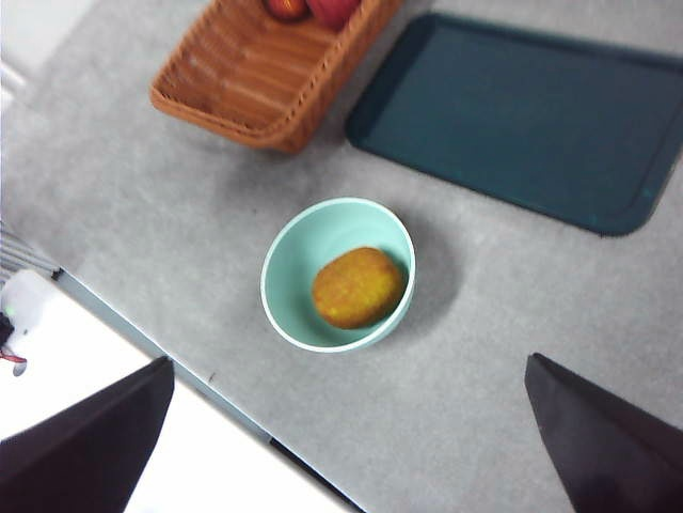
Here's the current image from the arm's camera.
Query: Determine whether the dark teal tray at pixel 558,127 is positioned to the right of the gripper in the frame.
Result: yes
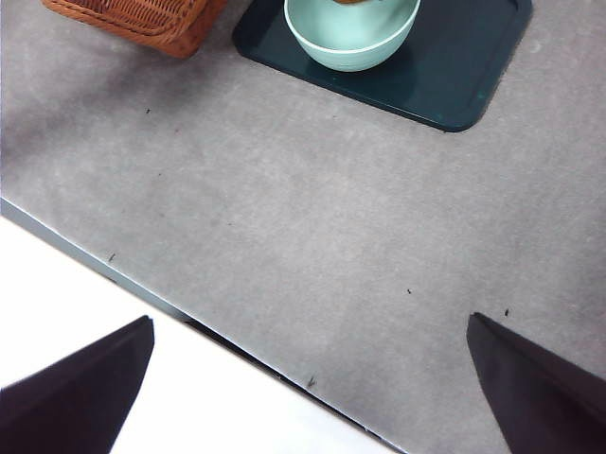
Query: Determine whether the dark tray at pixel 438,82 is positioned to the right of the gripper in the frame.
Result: yes
